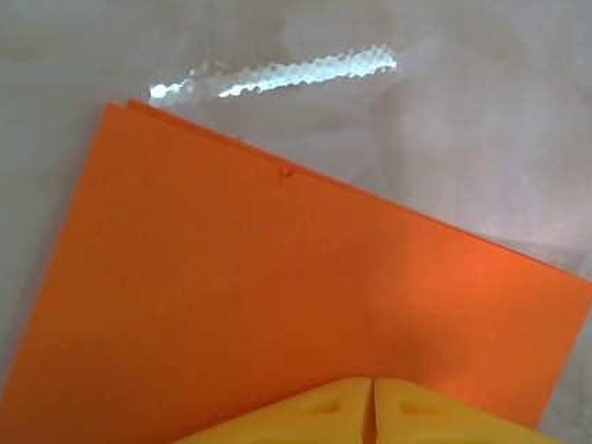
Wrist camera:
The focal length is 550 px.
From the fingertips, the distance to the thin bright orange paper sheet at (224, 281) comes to 1.5 inches.
